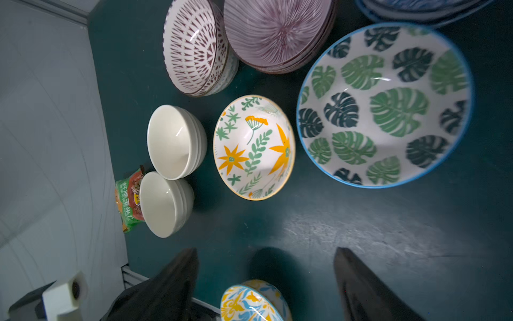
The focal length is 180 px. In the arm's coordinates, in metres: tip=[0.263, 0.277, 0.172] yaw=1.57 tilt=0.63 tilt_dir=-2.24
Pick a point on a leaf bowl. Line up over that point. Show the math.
Leaf bowl: pixel (385, 100)
Where the gripper would land: (321, 189)
Offset right in the picture ≈ 0.063 m
Offset up in the picture ≈ 0.099 m
Picture right, in the arm's axes = (cos(yaw), sin(yaw)) = (cos(1.57), sin(1.57)) = (0.001, 1.000)
Picture up, in the arm's axes = (-sin(yaw), cos(yaw)) = (-1.000, 0.001)
Move = offset right * picture right + offset up * picture up = 0.063 * (0.001, 1.000) + 0.099 * (-1.000, 0.001) = (-0.099, 0.063) m
Goal = tip + move = (0.263, 0.277) + (-0.099, 0.063) = (0.164, 0.340) m
Distance to move = sqrt((-0.099)^2 + 0.063^2) = 0.117 m
Lined up before the move (within 0.02 m)? 0.117 >= 0.02, so no
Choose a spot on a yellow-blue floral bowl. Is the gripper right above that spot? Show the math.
Yellow-blue floral bowl: pixel (244, 304)
Where the gripper would land: (321, 189)
Offset right in the picture ≈ -0.109 m
Offset up in the picture ≈ -0.189 m
Picture right, in the arm's axes = (cos(yaw), sin(yaw)) = (cos(1.57), sin(1.57)) = (0.001, 1.000)
Picture up, in the arm's axes = (-sin(yaw), cos(yaw)) = (-1.000, 0.001)
Move = offset right * picture right + offset up * picture up = -0.109 * (0.001, 1.000) + (-0.189) * (-1.000, 0.001) = (0.189, -0.109) m
Goal = tip + move = (0.263, 0.277) + (0.189, -0.109) = (0.452, 0.168) m
Distance to move = sqrt(0.189^2 + (-0.109)^2) = 0.218 m
Lined up (within 0.02 m)? 0.218 >= 0.02, so no
